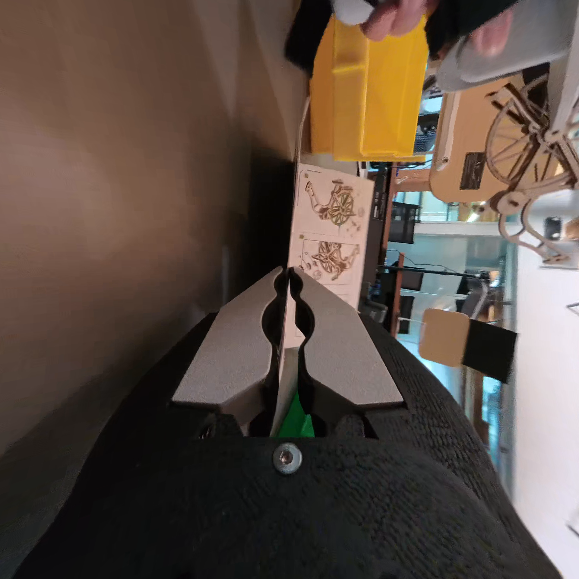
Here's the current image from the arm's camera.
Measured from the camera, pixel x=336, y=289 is 0.6ft away.
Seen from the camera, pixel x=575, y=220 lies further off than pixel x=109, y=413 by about 9.5ft.
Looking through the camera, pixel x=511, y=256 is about 11.1ft away.
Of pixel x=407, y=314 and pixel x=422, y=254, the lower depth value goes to pixel x=407, y=314.
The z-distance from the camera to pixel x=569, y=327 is 9.7ft.
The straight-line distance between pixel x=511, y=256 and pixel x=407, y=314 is 7.0ft.
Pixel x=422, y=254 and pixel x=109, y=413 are 14.2ft apart.
